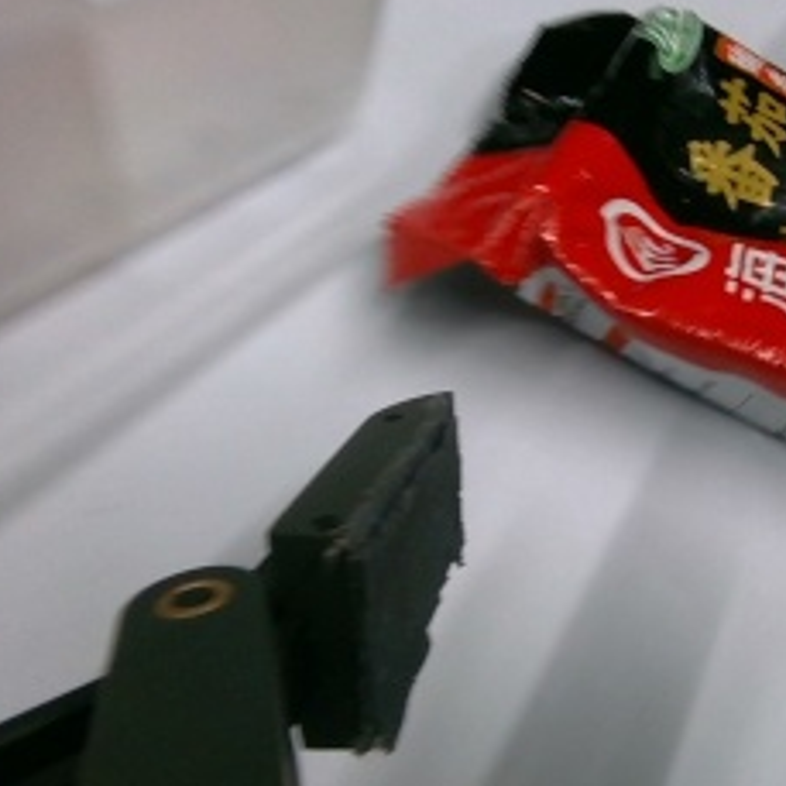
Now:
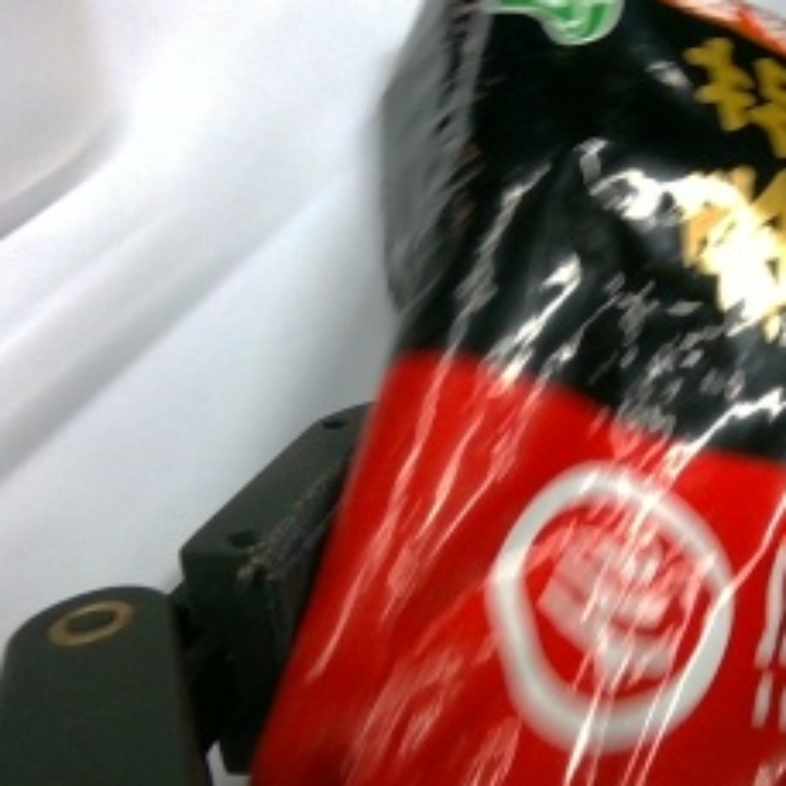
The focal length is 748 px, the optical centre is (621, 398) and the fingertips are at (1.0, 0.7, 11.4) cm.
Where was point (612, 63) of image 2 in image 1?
[684, 84]
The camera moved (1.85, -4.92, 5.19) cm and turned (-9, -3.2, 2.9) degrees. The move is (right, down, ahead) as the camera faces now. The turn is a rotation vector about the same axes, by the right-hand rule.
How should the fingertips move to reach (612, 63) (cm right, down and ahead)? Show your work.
In image 1: (684, 84)
Lens distortion: small
Corrected for the turn = (684, 84) rotated by (9, 3.2, -2.9) degrees = (713, -72)
Parallax in y = -72 - 63 = -135 px
Pixels from centre = -72 - 398 = -470 px
Depth = (focal length × move down - pixels from centre × move ahead) / parallax = (748 × (-4.92) - (-470) × 5.19) / (-135) = (-3680.16 - (-2439.3)) / (-135) = -1240.86 / (-135) = 9.2 cm
Right of the camera = (x - centre x) × depth / focal length = (612 - 621) × 9.2 / 748 = -0.1 cm
Down from the camera = (y - centre y) × depth / focal length = (63 - 398) × 9.2 / 748 = -4.1 cm
Offset = (right, down, depth) - fingertips = (-0.1, -4.1, 9.2) - (1.0, 0.7, 11.4) = (-1.1, -4.8, -2.2) cm
If I closed now, would that point be between the fingertips? no
